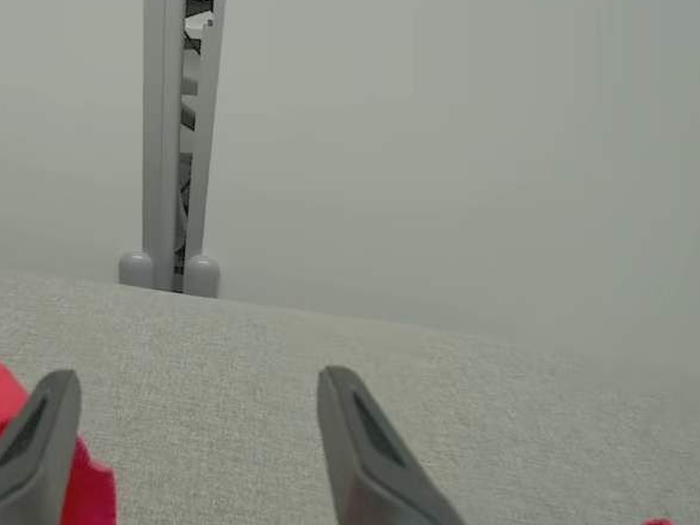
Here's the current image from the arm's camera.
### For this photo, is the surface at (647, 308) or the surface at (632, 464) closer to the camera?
The surface at (632, 464).

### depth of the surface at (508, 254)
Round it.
26 inches.

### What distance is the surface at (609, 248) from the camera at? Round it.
26 inches.

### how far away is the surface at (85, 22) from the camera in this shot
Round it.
20 inches.

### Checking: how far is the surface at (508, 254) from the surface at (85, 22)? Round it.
18 inches.

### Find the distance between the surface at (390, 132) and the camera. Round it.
23 inches.

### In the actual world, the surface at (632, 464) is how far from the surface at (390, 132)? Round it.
15 inches.

